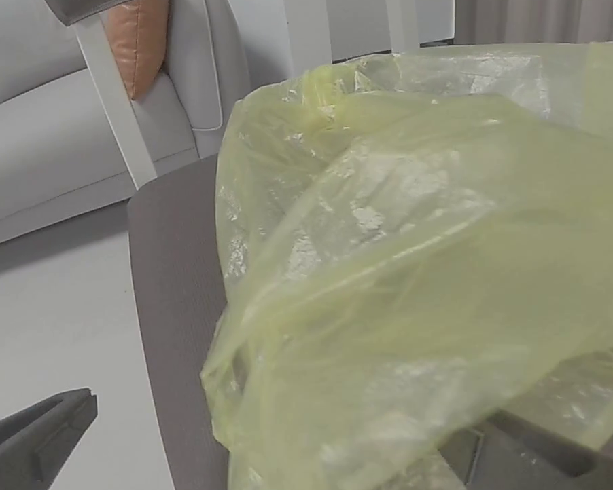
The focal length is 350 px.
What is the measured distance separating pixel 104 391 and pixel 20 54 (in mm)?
1102

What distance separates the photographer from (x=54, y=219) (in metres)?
0.80

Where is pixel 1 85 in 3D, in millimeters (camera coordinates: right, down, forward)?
(-1037, -551, 855)

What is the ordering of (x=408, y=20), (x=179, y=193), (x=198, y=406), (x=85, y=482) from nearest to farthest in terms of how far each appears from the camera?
(x=198, y=406)
(x=179, y=193)
(x=408, y=20)
(x=85, y=482)

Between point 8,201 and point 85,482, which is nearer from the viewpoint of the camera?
point 85,482

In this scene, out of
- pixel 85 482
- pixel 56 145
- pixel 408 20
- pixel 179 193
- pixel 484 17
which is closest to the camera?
pixel 179 193

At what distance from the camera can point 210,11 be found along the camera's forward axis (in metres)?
0.64

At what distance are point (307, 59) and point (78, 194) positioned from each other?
70.6cm

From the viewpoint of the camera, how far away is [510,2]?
1.33 m

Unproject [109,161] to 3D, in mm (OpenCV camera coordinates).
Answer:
(-476, -202, 758)

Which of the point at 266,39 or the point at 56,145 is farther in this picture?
the point at 266,39

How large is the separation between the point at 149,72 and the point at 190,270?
0.66 meters

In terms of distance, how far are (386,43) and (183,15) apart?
1.28 meters

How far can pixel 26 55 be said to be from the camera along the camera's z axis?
0.84 metres

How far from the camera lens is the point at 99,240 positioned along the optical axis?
3.074ft

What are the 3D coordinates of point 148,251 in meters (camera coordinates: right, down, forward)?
(-0.116, 0.006, 0.243)

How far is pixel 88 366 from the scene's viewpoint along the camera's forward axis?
640 millimetres

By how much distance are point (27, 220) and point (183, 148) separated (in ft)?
1.59

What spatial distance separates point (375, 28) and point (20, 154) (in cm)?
158.9

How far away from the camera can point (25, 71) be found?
866mm

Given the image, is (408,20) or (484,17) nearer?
(408,20)

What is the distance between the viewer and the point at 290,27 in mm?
784

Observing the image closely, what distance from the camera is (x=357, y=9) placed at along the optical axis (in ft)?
4.73
